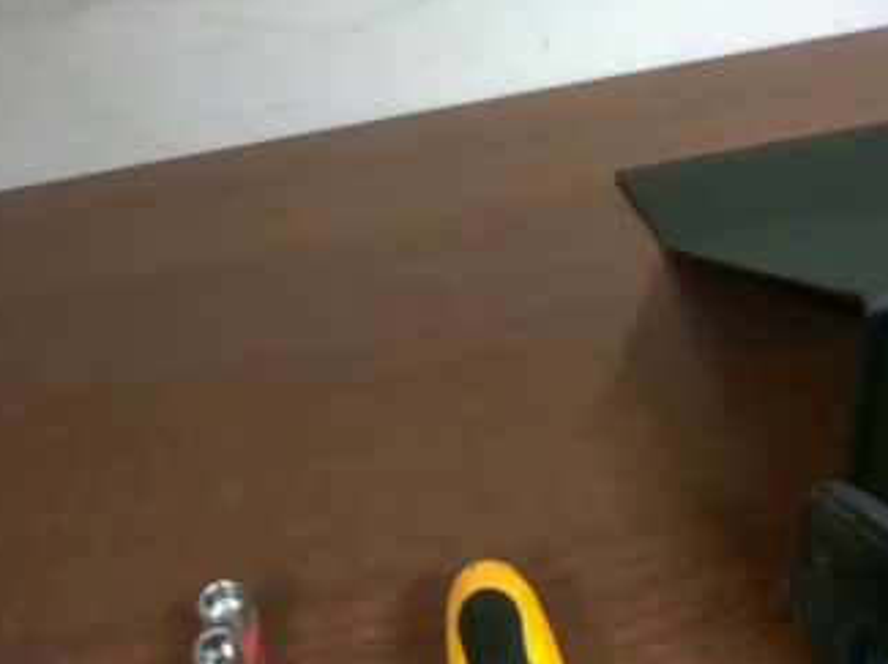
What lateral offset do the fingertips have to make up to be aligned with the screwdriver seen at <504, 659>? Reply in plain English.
About 0.034 metres to the right, I think.
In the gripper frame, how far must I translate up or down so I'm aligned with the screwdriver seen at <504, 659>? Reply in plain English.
It's 0.132 metres down.
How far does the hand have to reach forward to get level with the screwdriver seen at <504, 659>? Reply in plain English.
0.086 metres.
